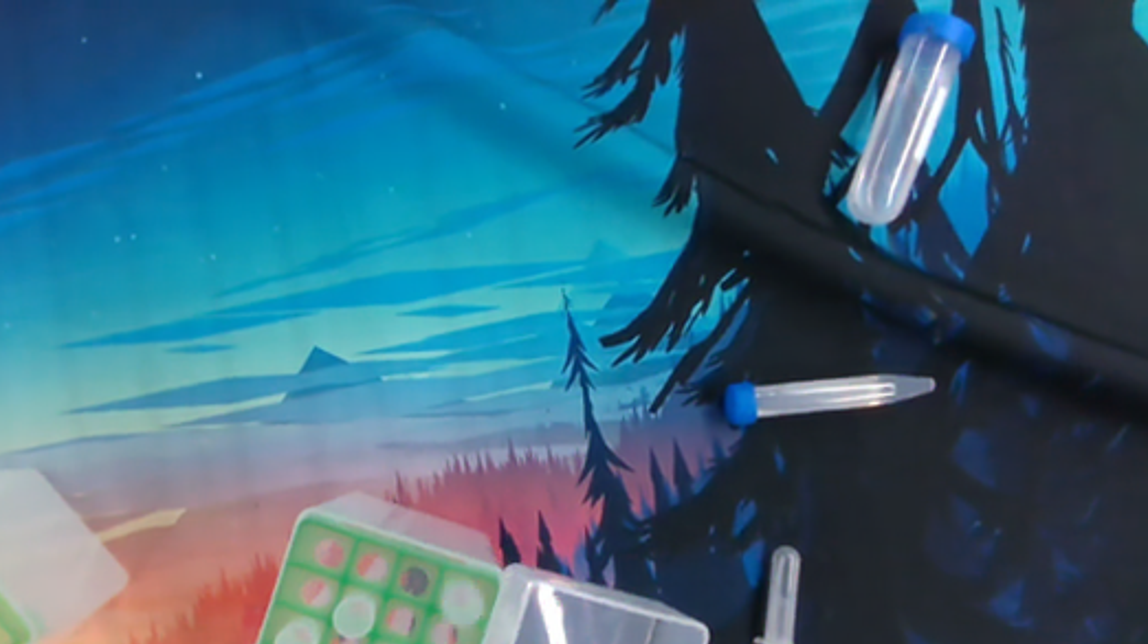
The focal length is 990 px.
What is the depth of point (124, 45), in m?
0.52
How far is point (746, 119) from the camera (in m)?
0.52
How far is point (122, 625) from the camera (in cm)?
52.8
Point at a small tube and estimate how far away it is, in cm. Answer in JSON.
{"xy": [874, 209], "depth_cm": 51.3}
